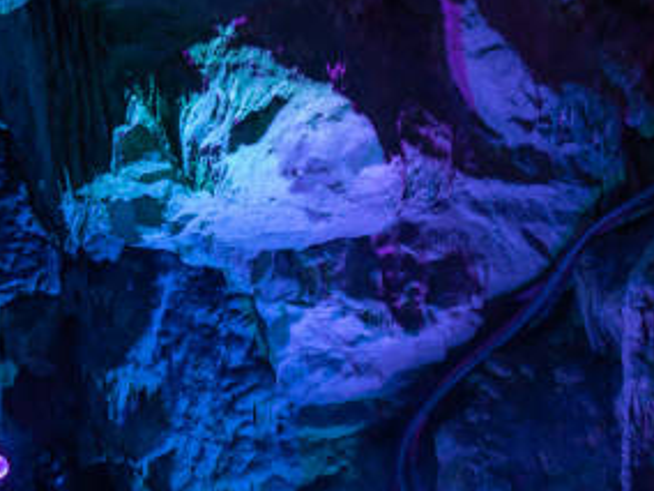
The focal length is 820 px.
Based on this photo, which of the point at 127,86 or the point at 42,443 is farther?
the point at 42,443

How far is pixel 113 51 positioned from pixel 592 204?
3.90m

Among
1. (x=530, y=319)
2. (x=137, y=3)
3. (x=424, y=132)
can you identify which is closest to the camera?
(x=137, y=3)

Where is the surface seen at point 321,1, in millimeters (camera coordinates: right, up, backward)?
(-53, 1569, -5324)

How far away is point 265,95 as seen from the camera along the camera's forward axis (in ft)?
16.8

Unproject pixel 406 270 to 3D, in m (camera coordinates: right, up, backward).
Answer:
(0.65, -0.22, -7.05)

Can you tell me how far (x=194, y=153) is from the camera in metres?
5.12

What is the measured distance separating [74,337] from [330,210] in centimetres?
291

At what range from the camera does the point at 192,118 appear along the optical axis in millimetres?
5001

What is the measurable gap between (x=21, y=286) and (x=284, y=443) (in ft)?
9.40

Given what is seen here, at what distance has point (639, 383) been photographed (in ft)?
19.2

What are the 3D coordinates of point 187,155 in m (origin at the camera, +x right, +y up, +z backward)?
(-0.89, 0.57, -5.10)

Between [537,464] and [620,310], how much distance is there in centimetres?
162

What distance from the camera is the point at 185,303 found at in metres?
7.21

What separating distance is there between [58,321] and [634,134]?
5.09 metres

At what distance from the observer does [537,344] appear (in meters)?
7.23

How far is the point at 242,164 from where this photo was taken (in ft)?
17.4

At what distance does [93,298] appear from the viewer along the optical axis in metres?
7.08

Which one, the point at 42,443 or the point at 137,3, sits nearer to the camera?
the point at 137,3

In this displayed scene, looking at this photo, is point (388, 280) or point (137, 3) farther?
point (388, 280)

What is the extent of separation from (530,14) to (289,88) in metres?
2.20

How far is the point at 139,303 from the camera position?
699 cm

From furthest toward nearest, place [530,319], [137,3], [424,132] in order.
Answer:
[530,319] → [424,132] → [137,3]
